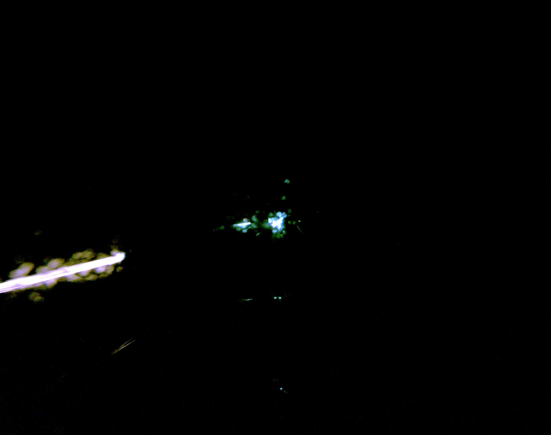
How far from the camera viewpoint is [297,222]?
43.2 m

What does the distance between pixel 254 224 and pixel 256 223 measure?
0.33m

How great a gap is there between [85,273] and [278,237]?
12124 millimetres

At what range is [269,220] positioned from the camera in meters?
61.8

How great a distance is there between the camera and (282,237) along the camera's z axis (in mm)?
15885

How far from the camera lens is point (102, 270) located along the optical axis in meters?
4.22

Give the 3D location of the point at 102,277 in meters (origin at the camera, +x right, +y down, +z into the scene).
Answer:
(-3.65, 1.26, 4.25)

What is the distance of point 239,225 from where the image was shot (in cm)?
3357

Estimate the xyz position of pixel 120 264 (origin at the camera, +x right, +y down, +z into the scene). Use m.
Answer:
(-3.33, 1.00, 4.34)

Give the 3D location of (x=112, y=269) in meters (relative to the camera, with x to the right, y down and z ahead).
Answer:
(-3.45, 1.08, 4.25)

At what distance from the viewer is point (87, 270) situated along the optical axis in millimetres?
4154

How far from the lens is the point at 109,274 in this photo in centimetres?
422

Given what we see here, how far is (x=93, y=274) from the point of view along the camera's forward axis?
13.7ft

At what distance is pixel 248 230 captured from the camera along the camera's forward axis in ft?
111
